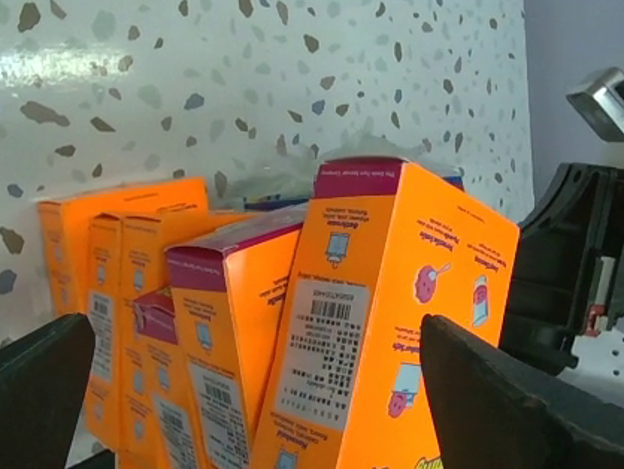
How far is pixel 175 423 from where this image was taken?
27.2 centimetres

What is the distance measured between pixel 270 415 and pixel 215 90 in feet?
0.993

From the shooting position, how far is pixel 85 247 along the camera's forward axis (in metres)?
0.342

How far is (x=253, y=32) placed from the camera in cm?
47.6

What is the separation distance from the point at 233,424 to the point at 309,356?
0.050m

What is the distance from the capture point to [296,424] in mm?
209

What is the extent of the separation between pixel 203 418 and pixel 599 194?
10.09 inches

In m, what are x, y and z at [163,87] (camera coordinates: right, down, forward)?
(-0.109, -0.108, 0.421)

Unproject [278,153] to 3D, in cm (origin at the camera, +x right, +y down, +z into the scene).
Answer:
(-3.0, -7.0, 50.3)

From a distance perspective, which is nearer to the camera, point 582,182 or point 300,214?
point 300,214

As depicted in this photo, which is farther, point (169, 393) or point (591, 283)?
point (591, 283)

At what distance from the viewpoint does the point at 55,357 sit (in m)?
0.120

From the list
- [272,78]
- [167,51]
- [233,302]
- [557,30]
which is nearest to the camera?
[233,302]

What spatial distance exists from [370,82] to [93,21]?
0.952 feet

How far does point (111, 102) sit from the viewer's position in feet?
1.288

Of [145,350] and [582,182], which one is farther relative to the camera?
[582,182]

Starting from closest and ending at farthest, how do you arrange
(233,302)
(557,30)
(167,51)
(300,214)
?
(233,302) < (300,214) < (167,51) < (557,30)

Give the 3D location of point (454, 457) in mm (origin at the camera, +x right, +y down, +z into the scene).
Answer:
(29, 46, 121)

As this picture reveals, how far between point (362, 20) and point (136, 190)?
1.045 feet

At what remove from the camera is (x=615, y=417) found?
0.278 feet

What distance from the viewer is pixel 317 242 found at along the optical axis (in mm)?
224

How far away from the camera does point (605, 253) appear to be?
1.139 ft

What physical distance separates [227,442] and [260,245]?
88 millimetres
